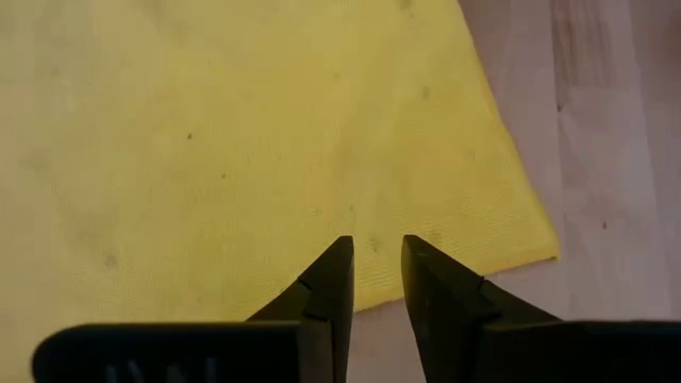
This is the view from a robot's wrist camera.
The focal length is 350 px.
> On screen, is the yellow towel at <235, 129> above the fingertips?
Yes
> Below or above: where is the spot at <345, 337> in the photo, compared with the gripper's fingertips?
Below
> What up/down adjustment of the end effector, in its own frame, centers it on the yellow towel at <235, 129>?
Up: 0.021 m
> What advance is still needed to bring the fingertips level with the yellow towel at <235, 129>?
0.113 m
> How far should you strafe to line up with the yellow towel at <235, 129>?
Left: 0.076 m
